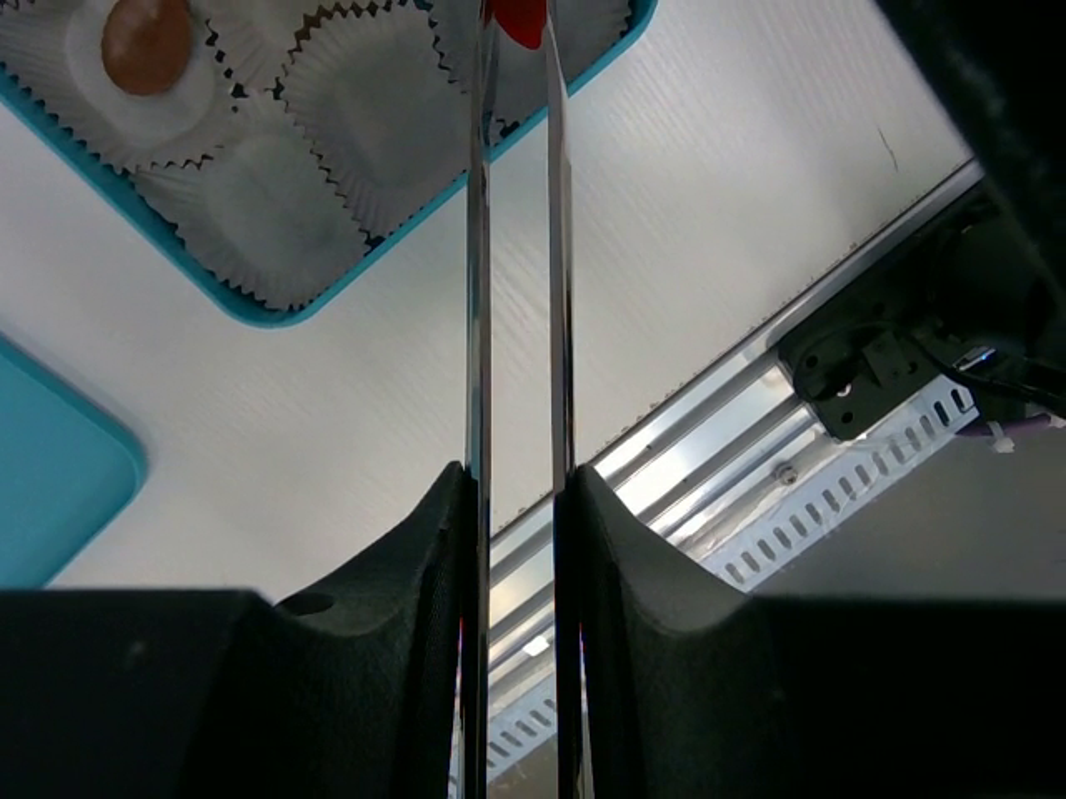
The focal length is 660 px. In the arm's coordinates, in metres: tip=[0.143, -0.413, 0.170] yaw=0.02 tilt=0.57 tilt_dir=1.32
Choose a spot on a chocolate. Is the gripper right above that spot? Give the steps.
Chocolate: at (145, 42)
Where the gripper would land: (463, 334)
Error right in the image ~ -0.107 m
Error up in the image ~ 0.110 m
Image right, in the arm's axes = (cos(yaw), sin(yaw)) = (cos(0.02), sin(0.02)) = (1.000, 0.020)
Image up, in the arm's axes = (-sin(yaw), cos(yaw)) = (-0.020, 1.000)
Move = error right * image right + error up * image up = -0.107 * (1.000, 0.020) + 0.110 * (-0.020, 1.000) = (-0.109, 0.108) m
Goal = tip + move = (0.143, -0.413) + (-0.109, 0.108) = (0.034, -0.305) m
Length of the move = sqrt((-0.109)**2 + 0.108**2) = 0.153 m
Lined up (within 0.02 m)? 0.153 >= 0.02, so no
